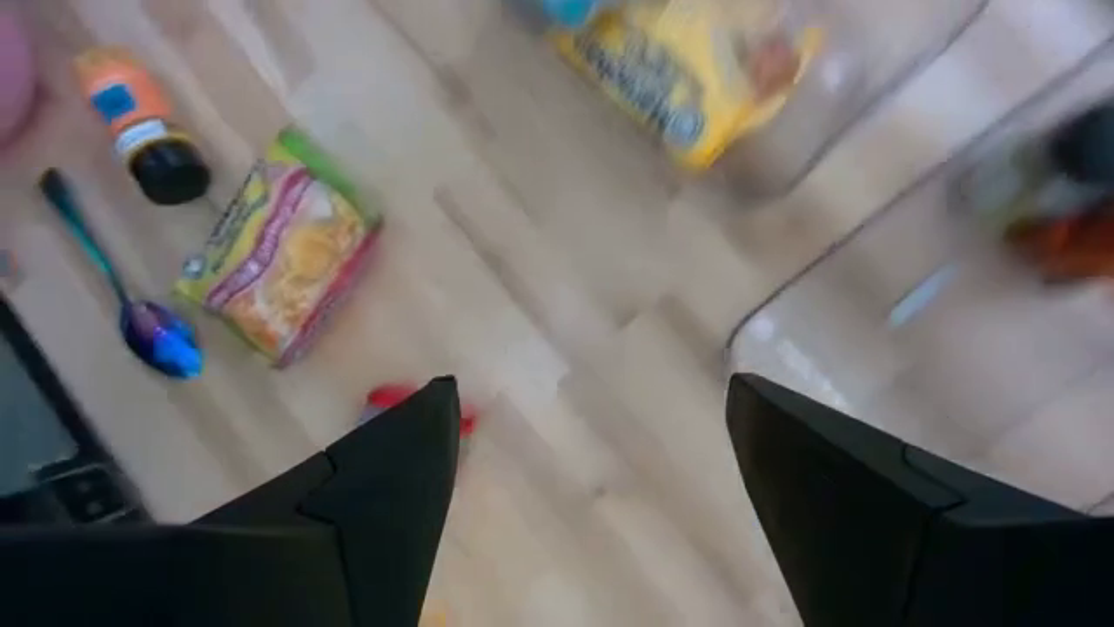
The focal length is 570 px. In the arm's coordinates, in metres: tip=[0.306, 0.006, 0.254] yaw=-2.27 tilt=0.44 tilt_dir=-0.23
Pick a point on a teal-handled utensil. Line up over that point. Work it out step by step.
Teal-handled utensil: pixel (161, 338)
Spot straight below the gripper: (656, 352)
Offset right in the image ≈ -0.351 m
Offset up in the image ≈ 0.007 m
Image right, in the arm's axes = (cos(yaw), sin(yaw)) = (cos(-2.27), sin(-2.27)) = (-0.644, -0.765)
Image up, in the arm's axes = (-sin(yaw), cos(yaw)) = (0.765, -0.644)
Move = offset right × image right + offset up × image up = -0.351 × (-0.644, -0.765) + 0.007 × (0.765, -0.644) = (0.231, 0.264) m
Target = tip + move = (0.306, 0.006) + (0.231, 0.264) = (0.537, 0.270) m
Distance to move = √(0.231² + 0.264²) = 0.351 m
Lined up before moving (within 0.02 m)? 0.351 ≥ 0.02, so no
